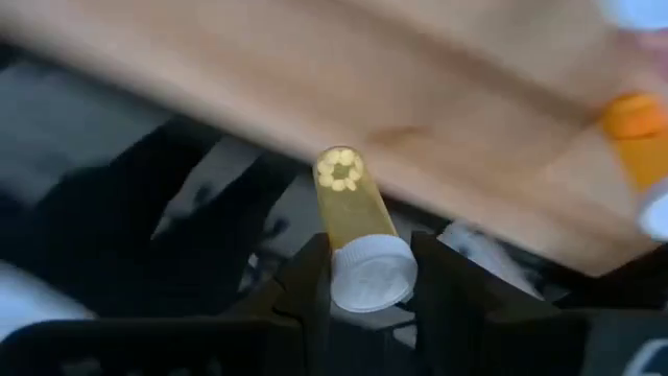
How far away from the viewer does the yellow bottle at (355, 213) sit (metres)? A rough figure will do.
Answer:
0.11 m
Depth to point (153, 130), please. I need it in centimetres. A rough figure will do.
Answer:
23 cm
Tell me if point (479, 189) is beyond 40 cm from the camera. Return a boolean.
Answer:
False
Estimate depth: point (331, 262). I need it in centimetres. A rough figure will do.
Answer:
9 cm
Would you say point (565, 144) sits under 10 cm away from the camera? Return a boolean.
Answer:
False
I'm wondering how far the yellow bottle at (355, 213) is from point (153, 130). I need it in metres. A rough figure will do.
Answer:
0.19 m
